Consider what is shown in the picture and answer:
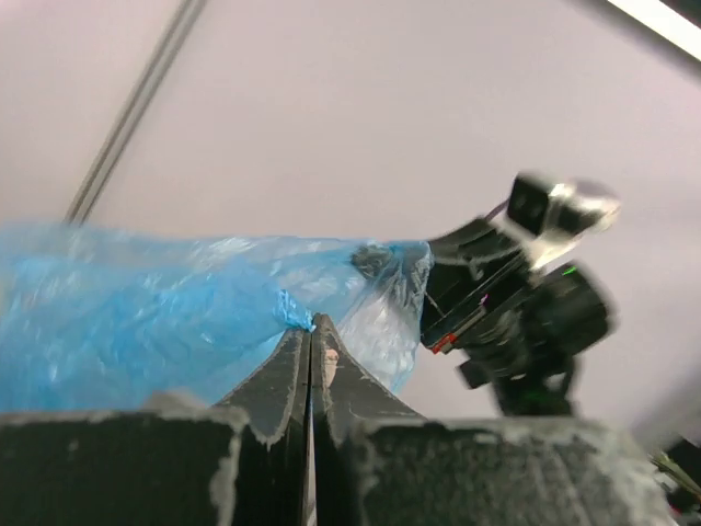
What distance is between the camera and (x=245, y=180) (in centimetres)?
83.3

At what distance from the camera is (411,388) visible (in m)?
0.83

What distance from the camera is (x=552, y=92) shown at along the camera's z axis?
71.5 centimetres

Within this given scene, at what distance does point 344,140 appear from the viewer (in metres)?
0.79

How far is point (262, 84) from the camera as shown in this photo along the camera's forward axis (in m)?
0.80

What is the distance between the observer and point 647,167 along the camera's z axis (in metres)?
0.70

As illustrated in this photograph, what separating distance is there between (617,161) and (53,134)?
882 mm

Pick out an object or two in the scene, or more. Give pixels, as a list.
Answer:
- blue film [118,317]

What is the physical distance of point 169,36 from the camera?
2.645 feet

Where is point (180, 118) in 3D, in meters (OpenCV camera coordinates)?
(-0.310, -0.262, 0.840)

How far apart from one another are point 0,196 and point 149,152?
0.26 m

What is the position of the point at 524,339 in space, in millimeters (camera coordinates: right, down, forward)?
(143, 63, 402)

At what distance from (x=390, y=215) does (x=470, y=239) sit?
438 mm

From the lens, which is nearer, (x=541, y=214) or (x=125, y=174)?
(x=541, y=214)

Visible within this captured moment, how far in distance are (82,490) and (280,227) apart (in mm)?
815

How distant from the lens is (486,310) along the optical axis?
1.153 feet

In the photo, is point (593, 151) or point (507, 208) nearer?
point (507, 208)

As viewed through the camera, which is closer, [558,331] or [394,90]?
[558,331]
